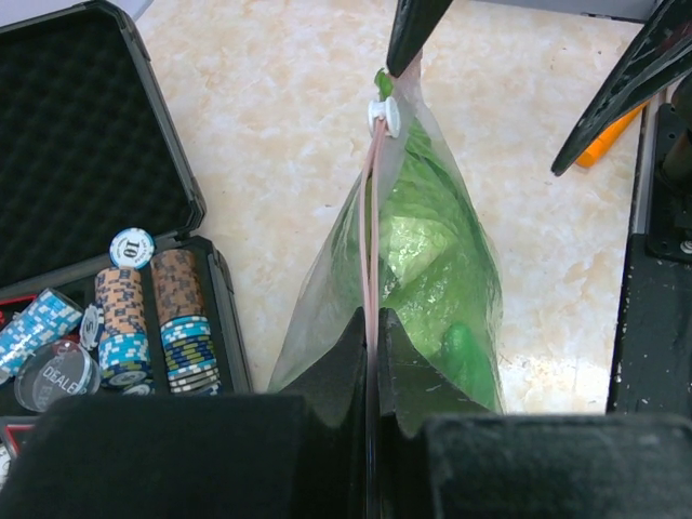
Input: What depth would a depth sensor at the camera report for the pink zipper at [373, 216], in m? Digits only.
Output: 0.151
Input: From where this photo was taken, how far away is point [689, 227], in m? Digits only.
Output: 0.419
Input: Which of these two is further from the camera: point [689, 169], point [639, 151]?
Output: point [639, 151]
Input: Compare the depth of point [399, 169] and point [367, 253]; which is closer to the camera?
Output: point [367, 253]
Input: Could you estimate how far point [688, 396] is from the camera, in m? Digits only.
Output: 0.368
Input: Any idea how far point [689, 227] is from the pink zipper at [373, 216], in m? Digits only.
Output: 0.415
